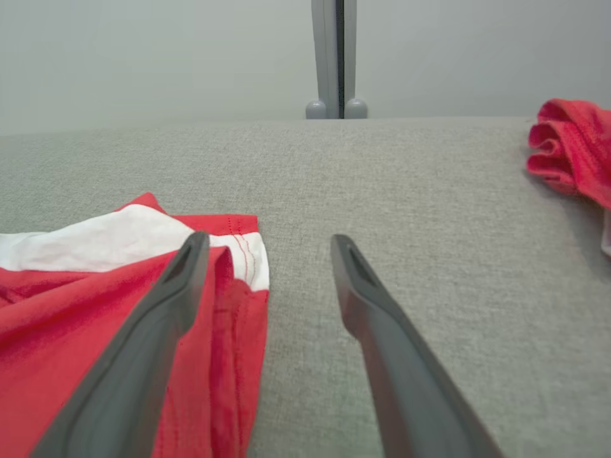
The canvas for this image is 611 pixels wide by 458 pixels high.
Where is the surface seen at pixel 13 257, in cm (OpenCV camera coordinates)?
(-15.5, 1.5, 14.9)

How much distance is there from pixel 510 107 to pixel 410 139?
1.242 feet

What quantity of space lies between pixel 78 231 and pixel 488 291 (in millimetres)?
202

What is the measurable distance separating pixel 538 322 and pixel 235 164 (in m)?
0.217

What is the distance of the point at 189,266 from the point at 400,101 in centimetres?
55.9

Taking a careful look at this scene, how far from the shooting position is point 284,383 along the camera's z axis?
0.133 metres

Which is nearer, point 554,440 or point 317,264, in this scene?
point 554,440

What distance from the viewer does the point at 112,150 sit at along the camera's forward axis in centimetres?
30.4

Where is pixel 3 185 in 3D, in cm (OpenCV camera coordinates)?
(-30.1, -4.3, 27.5)

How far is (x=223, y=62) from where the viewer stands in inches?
21.45

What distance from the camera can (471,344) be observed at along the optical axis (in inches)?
5.49

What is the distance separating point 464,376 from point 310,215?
11.5 cm

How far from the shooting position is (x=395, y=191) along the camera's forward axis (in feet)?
0.697

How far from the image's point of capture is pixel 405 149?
0.252 meters

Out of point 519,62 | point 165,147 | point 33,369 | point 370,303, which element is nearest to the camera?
point 370,303

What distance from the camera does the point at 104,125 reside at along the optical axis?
708 millimetres

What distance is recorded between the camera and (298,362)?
0.138 m

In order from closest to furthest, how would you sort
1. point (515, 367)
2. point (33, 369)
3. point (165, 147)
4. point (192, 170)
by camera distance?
1. point (33, 369)
2. point (515, 367)
3. point (192, 170)
4. point (165, 147)

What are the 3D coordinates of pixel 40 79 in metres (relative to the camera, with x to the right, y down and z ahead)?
(-0.607, -0.346, 0.639)

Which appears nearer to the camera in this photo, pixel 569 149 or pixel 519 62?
pixel 569 149

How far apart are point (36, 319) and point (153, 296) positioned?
7.1cm

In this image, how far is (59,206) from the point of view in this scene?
0.236 meters

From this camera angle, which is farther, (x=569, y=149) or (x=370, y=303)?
(x=569, y=149)
